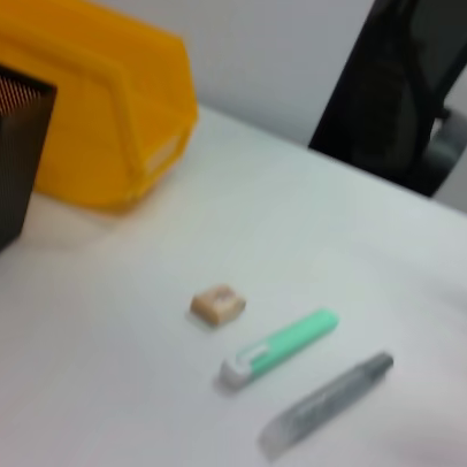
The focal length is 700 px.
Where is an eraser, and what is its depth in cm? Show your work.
Pixel: (217, 305)
Edge pixels: (210, 288), (225, 321)
Apparent size = √((225 - 210)² + (321 - 288)²) = 36 px
True size ≈ 2.4 cm
Distance = focal length × true size / apparent size = 700 × 2.4 / 36 = 46.7 cm
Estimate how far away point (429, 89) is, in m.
1.59
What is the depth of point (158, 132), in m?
0.58
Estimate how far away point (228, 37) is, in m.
0.82
